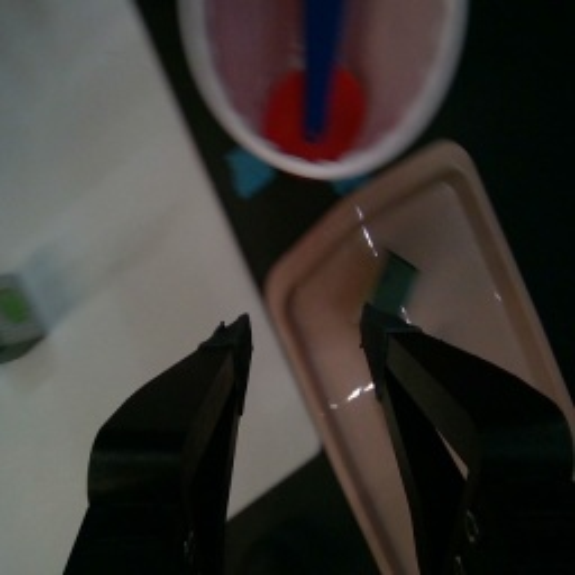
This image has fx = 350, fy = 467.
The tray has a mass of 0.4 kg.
Prompt: Estimate how far from the lens the tray located at 459,302 is. Tell me briefly.
Response: Estimated at 24.6 centimetres.

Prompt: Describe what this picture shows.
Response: A dim view past two black gripper fingers shows a pinkish tray with a small dark block in it, a white-rimmed container holding red and blue things, and a white surface with a small block on the left.

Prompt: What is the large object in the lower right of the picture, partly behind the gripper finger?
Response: A shallow tray

Prompt: Give me the direct distance from point 50,400 to the tray located at 459,302. Tell me briefly.
Response: 28.6 centimetres

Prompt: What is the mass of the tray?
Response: The tray has a mass of 0.4 kg.

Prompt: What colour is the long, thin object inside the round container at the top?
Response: Blue

